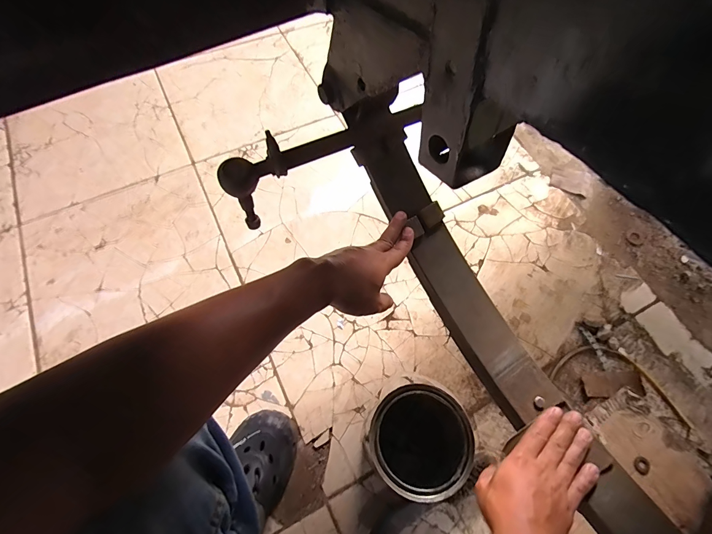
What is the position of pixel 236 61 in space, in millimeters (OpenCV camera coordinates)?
(-371, -634, 1065)

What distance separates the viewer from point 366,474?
0.60m

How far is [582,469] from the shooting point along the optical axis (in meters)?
0.39

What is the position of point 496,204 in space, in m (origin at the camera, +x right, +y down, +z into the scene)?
(0.348, -0.154, 0.853)

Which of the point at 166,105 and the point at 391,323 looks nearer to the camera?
the point at 391,323

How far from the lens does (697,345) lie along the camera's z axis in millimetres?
711

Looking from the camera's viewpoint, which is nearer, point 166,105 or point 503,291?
point 503,291

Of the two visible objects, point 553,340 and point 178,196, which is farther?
point 178,196

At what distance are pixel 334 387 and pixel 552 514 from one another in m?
0.40

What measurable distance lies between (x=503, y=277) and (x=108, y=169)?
100.1 centimetres

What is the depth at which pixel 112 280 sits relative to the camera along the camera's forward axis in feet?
2.38

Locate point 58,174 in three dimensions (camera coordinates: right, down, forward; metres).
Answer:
(-0.700, -0.217, 0.810)

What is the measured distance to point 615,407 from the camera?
0.65 metres

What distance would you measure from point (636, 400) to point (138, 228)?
1105 mm

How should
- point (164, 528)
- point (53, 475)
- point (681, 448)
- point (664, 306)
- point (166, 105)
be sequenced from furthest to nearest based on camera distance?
1. point (166, 105)
2. point (664, 306)
3. point (681, 448)
4. point (164, 528)
5. point (53, 475)

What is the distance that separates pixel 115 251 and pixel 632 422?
3.595 feet

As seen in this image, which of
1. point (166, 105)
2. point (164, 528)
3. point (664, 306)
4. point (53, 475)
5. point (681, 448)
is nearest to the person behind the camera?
point (53, 475)

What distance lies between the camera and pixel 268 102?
3.248 ft

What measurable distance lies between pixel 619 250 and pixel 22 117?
1460 mm

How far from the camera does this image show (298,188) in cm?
86.9

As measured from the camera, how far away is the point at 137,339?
0.21 metres

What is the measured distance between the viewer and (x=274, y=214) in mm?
850

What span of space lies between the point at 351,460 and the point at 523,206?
0.69 metres
